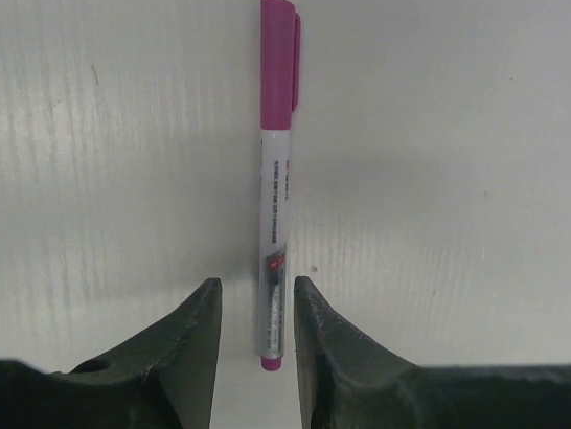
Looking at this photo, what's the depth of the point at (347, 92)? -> 0.152 metres
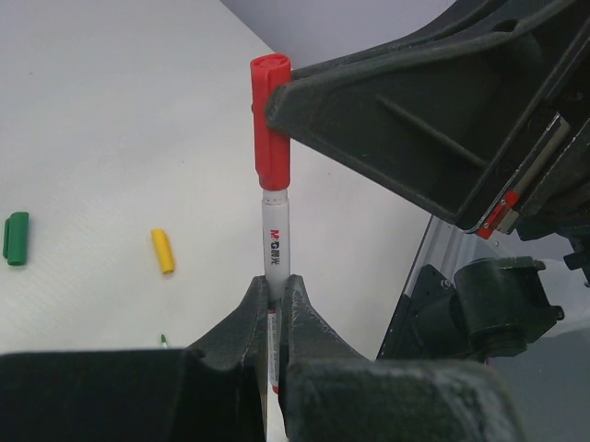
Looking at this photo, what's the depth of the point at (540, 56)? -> 0.119 metres
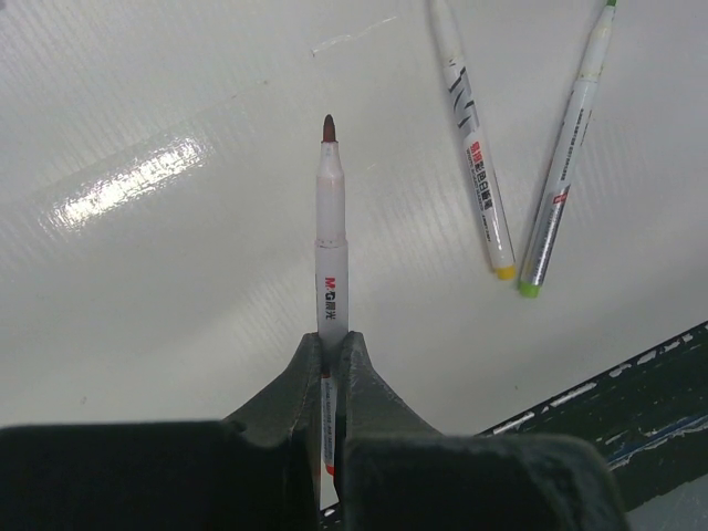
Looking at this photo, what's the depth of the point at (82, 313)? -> 0.184 metres
